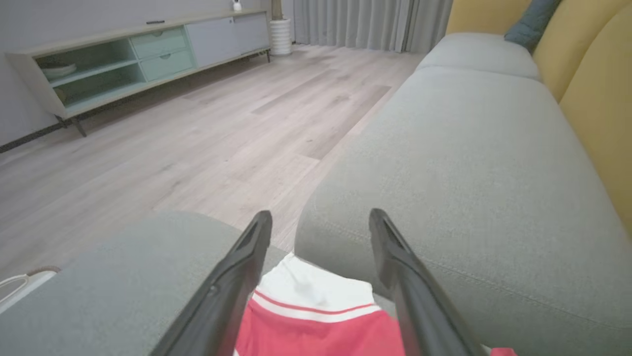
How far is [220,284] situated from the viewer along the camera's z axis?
73 millimetres

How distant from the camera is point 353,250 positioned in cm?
42.6

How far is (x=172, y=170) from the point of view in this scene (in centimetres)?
119.0

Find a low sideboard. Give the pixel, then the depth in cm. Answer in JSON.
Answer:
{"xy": [123, 54], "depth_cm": 160.3}

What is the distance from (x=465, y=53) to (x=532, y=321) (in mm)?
1410

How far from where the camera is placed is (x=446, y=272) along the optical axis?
367mm

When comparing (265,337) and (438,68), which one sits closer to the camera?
(265,337)

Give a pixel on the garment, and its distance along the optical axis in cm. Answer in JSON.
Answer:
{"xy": [316, 317], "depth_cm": 26.2}

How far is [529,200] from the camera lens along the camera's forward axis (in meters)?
0.419

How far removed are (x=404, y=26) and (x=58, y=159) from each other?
3395 millimetres

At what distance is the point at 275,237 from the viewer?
0.841 metres

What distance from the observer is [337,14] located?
308.5 cm

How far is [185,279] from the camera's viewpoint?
0.319 meters

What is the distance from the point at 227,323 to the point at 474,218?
0.436 meters

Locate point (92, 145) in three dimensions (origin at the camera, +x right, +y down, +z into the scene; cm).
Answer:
(-135.3, -31.7, 142.4)

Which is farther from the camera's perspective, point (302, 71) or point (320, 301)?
point (302, 71)

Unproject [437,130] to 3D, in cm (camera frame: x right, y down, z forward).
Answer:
(30.4, -17.0, 60.9)

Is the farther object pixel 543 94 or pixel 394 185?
pixel 543 94

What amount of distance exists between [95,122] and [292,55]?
2196 millimetres
